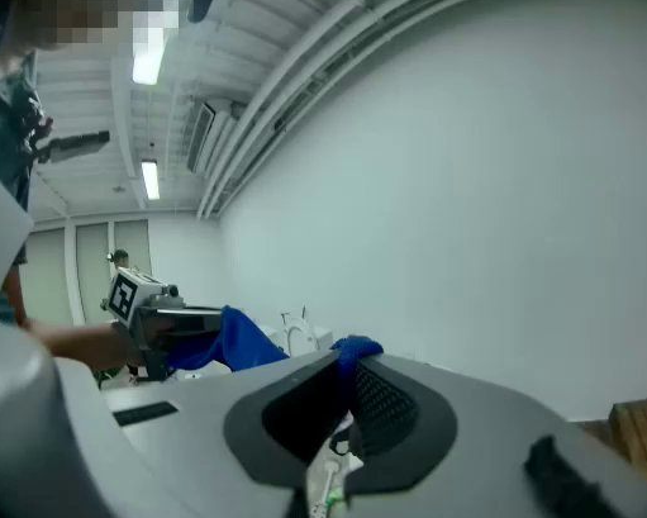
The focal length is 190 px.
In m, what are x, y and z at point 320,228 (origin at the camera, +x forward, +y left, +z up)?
(1.646, 0.024, 0.265)

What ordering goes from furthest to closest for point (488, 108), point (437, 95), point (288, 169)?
point (288, 169), point (437, 95), point (488, 108)

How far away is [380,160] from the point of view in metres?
1.156

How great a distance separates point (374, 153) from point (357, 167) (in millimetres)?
162

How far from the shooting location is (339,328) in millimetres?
1546

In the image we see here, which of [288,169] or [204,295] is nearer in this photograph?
[288,169]

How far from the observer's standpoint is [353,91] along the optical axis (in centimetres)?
125.3

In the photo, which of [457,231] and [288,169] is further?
[288,169]

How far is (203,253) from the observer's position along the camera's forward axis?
155.29 inches

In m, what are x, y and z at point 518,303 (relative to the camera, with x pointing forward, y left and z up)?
(0.618, -0.911, -0.215)

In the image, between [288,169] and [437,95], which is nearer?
[437,95]

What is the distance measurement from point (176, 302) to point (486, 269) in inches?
44.54

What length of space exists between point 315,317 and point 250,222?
1841 millimetres

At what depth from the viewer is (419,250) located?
101.0cm

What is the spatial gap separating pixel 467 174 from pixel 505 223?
0.317 meters

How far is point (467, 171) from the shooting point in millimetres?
761

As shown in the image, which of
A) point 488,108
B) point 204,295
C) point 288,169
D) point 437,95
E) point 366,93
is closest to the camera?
point 488,108

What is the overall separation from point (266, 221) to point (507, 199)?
7.798ft

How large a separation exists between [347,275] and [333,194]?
669 millimetres

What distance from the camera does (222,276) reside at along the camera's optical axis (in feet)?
13.247

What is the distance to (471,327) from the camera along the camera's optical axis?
0.797 meters

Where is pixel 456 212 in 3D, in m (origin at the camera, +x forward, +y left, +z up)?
(0.833, -0.686, 0.247)

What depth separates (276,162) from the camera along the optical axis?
220.2 cm
